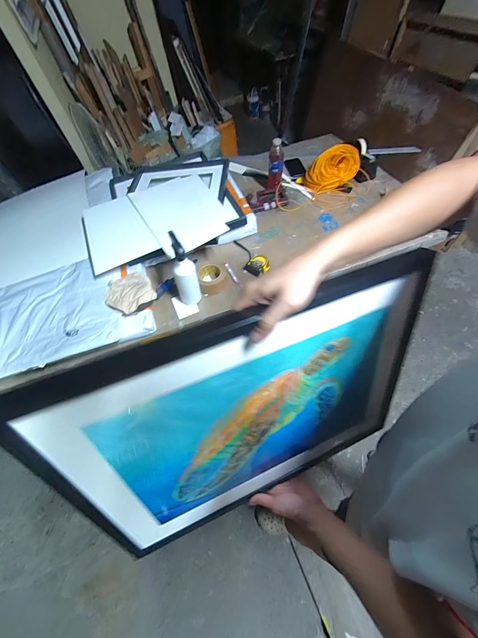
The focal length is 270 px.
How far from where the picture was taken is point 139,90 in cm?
182.1

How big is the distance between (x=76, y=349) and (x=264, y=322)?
2.211 feet

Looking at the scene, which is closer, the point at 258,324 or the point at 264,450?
the point at 258,324

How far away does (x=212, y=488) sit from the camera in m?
0.470

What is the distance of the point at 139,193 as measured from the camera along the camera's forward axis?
1.126 metres

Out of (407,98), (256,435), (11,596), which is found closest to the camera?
(256,435)

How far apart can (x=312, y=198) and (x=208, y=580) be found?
1685mm

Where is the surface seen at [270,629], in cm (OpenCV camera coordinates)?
(12.0, 120.9, 99.4)

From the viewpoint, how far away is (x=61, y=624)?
1.033 metres

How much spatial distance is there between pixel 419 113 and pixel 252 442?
7.663 feet

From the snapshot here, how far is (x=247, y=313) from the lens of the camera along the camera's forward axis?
342 mm

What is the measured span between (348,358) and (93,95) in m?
2.169

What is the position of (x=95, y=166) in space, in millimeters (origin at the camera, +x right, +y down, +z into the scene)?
(-833, -873, 1552)

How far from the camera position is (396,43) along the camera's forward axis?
1.943 metres

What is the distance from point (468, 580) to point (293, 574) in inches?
45.32

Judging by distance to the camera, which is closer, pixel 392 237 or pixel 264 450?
pixel 392 237

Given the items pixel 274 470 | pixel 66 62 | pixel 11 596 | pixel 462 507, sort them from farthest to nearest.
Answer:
pixel 66 62 > pixel 11 596 > pixel 274 470 > pixel 462 507

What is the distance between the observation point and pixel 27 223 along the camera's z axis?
4.118 feet

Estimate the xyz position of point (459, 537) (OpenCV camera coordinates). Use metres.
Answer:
(0.225, 0.225, 0.268)

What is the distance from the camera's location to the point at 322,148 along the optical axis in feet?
4.632

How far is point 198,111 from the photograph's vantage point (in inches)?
81.10

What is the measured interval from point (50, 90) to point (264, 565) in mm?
2332
